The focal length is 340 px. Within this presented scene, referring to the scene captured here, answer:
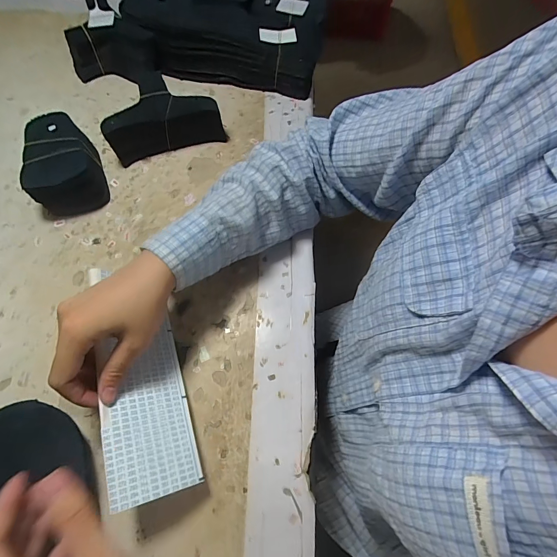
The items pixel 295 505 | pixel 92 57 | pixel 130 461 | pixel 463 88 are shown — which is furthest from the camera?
pixel 92 57

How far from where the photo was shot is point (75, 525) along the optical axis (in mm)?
187

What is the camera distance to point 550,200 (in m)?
0.143

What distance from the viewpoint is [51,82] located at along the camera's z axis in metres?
0.509

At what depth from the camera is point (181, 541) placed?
285 millimetres

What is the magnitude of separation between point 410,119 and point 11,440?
419mm

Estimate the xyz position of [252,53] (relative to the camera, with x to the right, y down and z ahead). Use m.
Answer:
(-0.033, -0.291, 0.446)

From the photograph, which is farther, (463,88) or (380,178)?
(380,178)

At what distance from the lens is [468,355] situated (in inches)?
7.40

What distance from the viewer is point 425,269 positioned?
22.5 centimetres

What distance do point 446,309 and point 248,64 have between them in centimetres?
41.5

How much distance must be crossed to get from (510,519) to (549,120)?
203mm

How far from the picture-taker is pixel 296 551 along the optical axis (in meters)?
0.283

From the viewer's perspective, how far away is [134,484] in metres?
0.255

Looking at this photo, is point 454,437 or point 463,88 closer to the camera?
point 454,437

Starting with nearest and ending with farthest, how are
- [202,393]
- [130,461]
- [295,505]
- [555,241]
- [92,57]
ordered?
[555,241] → [130,461] → [295,505] → [202,393] → [92,57]

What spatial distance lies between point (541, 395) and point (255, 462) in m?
0.233

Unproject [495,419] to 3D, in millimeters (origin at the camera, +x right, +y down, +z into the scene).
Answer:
(114, 74, 181)

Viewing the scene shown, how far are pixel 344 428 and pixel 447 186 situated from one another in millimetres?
241

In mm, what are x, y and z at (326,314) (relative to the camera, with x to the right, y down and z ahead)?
(77, 56, 544)

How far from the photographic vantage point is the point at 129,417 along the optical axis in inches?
10.99

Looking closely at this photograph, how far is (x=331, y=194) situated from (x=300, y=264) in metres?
0.083

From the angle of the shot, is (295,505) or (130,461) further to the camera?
(295,505)
